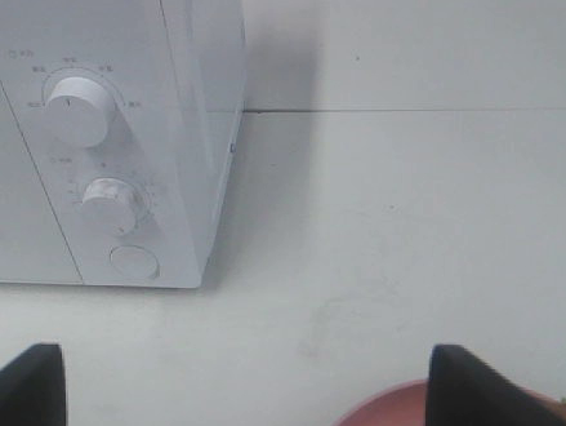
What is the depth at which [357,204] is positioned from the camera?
56.0cm

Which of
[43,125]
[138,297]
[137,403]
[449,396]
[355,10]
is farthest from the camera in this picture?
[355,10]

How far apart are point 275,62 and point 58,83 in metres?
0.398

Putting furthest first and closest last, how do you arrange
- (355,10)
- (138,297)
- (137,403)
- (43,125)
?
(355,10) → (138,297) → (137,403) → (43,125)

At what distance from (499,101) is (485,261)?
0.214m

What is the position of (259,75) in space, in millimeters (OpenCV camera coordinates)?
(-26, -150, 707)

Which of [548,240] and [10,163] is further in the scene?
[548,240]

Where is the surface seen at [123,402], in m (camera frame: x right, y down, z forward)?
(-0.109, 0.129, 0.432)

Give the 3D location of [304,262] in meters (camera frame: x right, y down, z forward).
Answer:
(0.017, 0.040, 0.515)

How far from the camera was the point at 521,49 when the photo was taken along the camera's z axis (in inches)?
28.19

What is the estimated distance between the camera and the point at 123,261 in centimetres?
46.3

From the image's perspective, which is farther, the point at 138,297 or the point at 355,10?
the point at 355,10

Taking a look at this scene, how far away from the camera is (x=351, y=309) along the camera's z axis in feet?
1.577

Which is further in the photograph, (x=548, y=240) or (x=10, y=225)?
(x=548, y=240)

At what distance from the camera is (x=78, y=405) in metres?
0.432

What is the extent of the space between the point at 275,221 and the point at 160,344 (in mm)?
148

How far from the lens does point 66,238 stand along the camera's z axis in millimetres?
451

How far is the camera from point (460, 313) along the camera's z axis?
47.5cm

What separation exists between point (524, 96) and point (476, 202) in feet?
0.540

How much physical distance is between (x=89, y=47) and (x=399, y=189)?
315 mm

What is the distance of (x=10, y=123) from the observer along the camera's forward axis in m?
0.382

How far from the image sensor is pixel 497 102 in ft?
2.140
